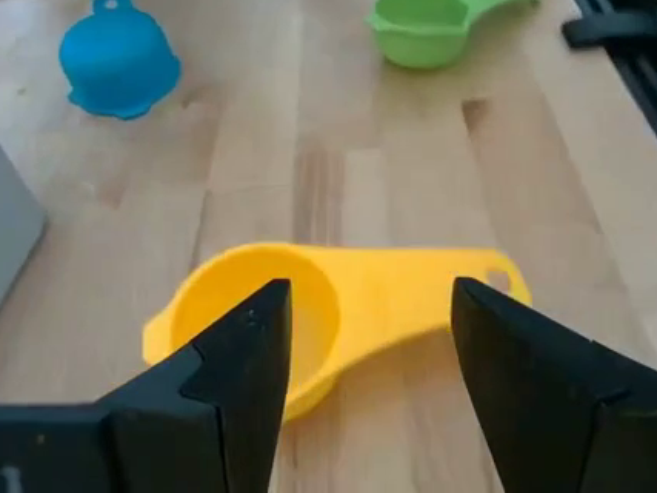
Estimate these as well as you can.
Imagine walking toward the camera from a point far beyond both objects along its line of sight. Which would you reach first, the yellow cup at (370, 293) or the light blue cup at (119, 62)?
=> the light blue cup
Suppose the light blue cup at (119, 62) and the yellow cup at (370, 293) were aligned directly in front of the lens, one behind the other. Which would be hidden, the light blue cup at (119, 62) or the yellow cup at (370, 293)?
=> the light blue cup
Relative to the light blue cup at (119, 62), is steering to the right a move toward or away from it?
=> away from
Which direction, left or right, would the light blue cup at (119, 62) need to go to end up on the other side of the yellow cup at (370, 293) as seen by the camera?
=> right
